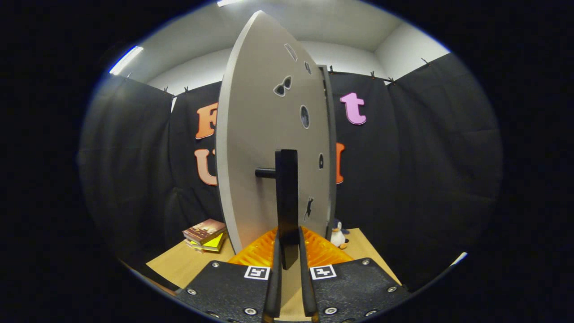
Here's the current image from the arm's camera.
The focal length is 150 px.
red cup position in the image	no red cup in this image
the small penguin toy camera depth (cm)	54.6
